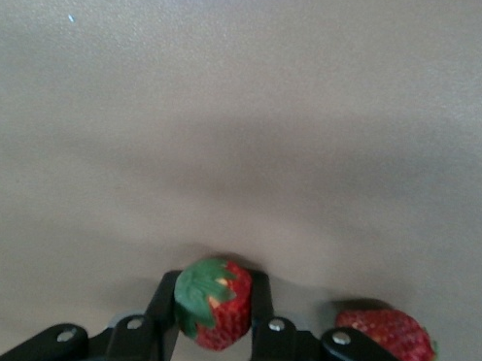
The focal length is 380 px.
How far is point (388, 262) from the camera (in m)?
0.150
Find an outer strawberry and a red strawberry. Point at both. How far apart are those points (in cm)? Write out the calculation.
Outer strawberry: pixel (213, 288), depth ≈ 13.4 cm
Red strawberry: pixel (390, 327), depth ≈ 14.1 cm
Gap in the image plane ≈ 6.8 cm
Depth gap = 14.1 - 13.4 = 0.7 cm
Total distance = sqrt(gap in the image plane^2 + depth gap^2) = sqrt(6.8^2 + 0.7^2) = 6.8 cm
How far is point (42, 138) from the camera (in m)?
0.146
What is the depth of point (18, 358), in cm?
10.1
